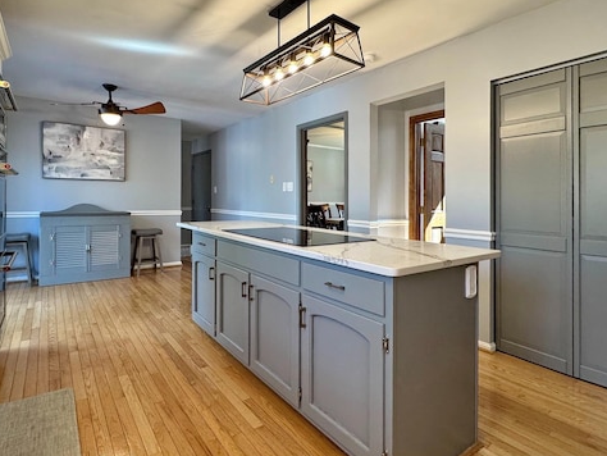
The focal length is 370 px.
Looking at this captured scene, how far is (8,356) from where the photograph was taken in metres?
2.53

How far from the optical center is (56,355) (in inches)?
102

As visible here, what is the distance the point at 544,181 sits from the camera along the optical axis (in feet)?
8.49

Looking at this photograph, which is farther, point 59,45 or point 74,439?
point 59,45

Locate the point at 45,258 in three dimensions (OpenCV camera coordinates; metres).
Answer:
(-3.32, 0.38, 4.51)

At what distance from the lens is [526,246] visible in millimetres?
2703

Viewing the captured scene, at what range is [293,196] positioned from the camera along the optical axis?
190 inches

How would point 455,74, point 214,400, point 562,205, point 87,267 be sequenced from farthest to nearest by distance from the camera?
point 87,267, point 455,74, point 562,205, point 214,400

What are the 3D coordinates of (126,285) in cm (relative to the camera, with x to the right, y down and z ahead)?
(-234, 74, 469)

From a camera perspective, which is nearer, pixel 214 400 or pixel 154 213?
pixel 214 400

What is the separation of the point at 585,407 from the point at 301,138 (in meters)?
3.71

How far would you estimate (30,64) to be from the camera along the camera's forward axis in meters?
3.36

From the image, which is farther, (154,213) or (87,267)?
(154,213)

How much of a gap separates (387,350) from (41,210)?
5.29 meters

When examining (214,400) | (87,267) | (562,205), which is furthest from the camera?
(87,267)

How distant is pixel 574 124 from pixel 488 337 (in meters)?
1.60

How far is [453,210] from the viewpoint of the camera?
308 centimetres

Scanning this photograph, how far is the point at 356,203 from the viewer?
3.94 metres

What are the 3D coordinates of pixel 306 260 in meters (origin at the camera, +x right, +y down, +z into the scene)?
(0.01, 0.15, 1.75)

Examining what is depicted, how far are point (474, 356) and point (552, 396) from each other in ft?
3.14

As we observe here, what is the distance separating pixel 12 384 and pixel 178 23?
2651mm

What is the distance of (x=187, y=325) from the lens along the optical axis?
323 centimetres

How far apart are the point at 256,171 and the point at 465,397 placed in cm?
448
